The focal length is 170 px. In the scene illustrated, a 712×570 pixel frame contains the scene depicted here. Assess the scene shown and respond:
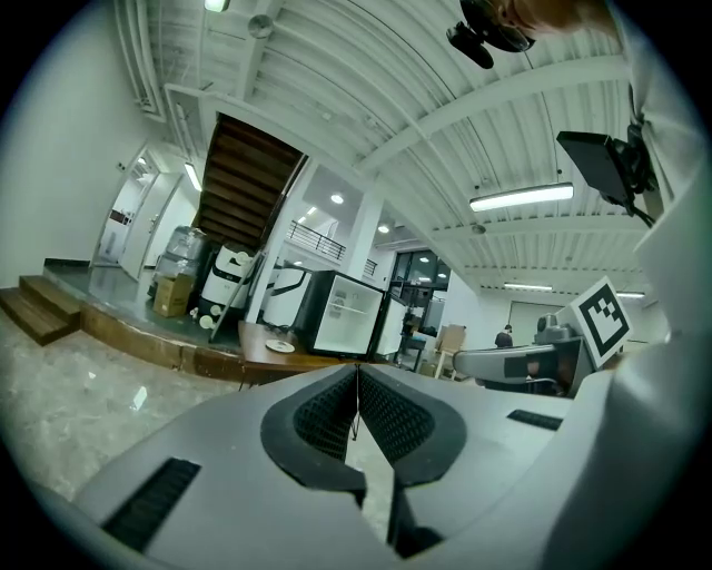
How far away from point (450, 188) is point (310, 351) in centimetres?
310.0

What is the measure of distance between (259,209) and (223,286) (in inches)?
66.80

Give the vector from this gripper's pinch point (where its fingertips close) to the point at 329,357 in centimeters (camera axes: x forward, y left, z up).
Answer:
(98.7, 19.5, -44.5)

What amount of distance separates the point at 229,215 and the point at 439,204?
14.137 feet

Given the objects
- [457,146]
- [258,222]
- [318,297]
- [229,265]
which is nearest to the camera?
[318,297]

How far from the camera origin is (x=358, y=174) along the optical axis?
2355 mm

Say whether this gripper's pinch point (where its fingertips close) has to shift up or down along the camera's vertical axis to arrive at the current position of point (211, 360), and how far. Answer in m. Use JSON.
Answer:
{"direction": "down", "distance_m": 0.757}

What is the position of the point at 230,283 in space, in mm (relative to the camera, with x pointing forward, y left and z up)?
(2336, 2028, 38)

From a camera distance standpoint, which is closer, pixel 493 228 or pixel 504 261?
pixel 493 228

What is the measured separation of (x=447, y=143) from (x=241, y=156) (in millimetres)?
3160

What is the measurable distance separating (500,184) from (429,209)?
143.9cm

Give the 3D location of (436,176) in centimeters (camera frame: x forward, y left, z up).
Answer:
(225.0, -126.5, 173.9)

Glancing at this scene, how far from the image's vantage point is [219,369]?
1.452 m

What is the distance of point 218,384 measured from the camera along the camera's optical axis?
1.405 metres

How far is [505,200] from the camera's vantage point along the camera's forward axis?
169.0 centimetres

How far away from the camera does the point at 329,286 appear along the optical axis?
1071mm

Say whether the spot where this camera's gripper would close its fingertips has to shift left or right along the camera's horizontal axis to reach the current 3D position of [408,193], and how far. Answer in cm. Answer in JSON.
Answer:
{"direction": "right", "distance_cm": 96.4}

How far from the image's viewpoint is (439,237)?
366.5 cm

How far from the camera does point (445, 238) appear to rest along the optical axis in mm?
3565

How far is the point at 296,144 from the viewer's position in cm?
192.7

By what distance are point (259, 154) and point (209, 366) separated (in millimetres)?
3178

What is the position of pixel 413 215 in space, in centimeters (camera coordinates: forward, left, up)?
(323.7, -116.6, 145.9)

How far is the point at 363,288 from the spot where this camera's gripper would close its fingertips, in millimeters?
1158

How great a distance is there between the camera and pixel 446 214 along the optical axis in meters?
3.067

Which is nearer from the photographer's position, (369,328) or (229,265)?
(369,328)

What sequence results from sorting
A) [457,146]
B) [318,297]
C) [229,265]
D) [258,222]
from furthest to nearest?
[258,222]
[229,265]
[457,146]
[318,297]
